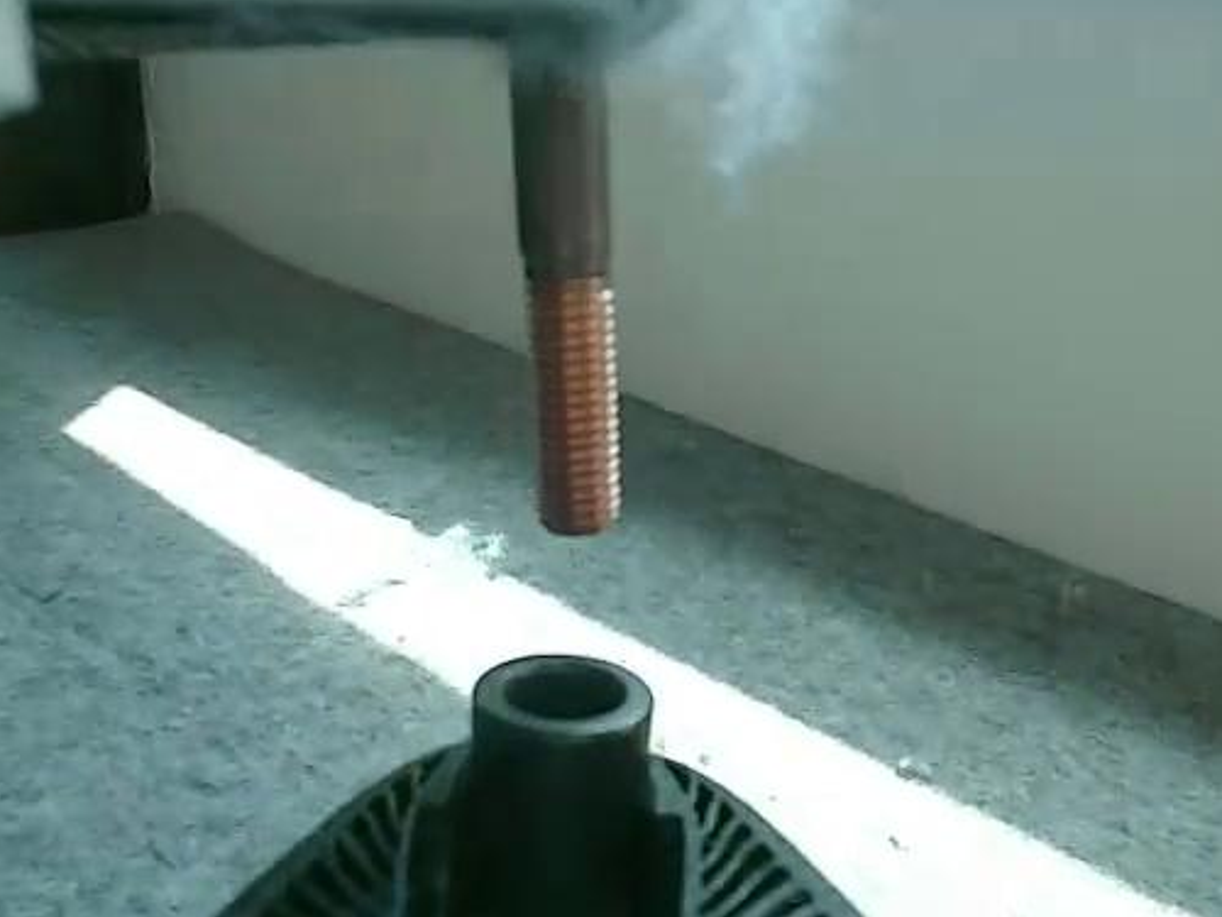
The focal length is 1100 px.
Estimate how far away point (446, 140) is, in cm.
57.0
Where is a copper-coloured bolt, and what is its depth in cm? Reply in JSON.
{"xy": [556, 103], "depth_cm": 11.2}
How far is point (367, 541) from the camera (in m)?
0.410
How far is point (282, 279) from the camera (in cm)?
64.5
